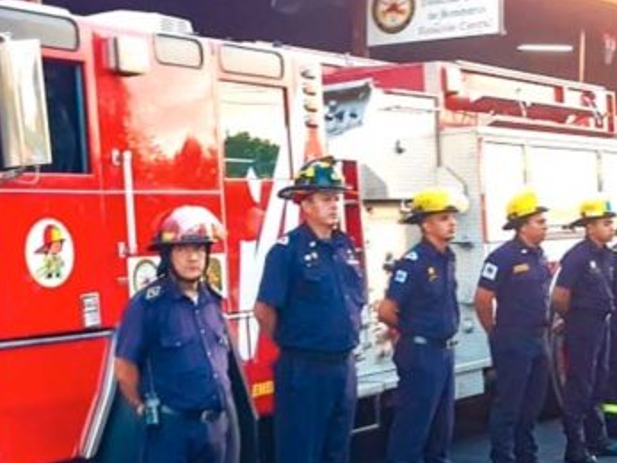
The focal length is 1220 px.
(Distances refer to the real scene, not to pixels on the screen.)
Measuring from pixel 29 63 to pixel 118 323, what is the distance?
55.0 inches

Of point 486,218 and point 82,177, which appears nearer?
point 82,177

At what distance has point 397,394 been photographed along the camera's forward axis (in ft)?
22.5

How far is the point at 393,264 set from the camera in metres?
7.02

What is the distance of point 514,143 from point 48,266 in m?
4.88

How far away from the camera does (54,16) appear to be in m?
5.47

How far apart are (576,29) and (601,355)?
12839 mm

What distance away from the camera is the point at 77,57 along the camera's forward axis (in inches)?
219

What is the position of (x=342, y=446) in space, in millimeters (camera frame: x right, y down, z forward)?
(164, 1058, 6060)

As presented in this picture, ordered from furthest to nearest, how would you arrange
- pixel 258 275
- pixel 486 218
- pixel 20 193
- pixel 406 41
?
pixel 406 41
pixel 486 218
pixel 258 275
pixel 20 193

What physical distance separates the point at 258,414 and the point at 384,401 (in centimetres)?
222

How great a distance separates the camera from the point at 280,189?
268 inches

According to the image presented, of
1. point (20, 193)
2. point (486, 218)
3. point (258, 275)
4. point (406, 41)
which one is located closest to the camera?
point (20, 193)

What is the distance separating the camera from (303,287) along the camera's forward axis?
5911 mm

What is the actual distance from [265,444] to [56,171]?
285 cm

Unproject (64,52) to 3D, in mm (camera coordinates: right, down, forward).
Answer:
(-1107, -815, 5492)

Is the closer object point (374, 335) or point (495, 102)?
point (374, 335)

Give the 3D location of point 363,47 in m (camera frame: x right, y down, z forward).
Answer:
(0.65, -2.20, 14.77)

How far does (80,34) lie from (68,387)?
1624 millimetres

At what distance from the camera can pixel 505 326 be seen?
767 cm

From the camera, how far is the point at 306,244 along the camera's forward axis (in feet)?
19.6

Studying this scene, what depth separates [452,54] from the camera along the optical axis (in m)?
21.0

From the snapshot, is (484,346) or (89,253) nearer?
(89,253)
